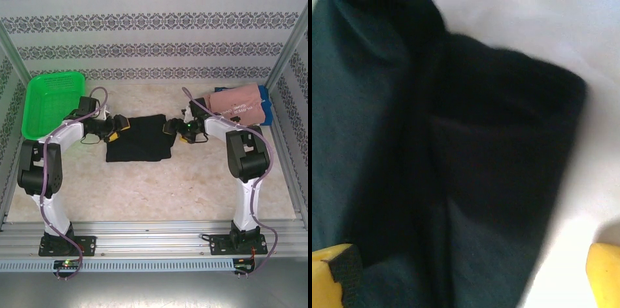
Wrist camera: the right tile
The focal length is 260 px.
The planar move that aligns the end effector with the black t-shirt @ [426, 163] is 21 mm left and 19 mm up.
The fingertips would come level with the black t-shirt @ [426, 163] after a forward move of 38 mm.
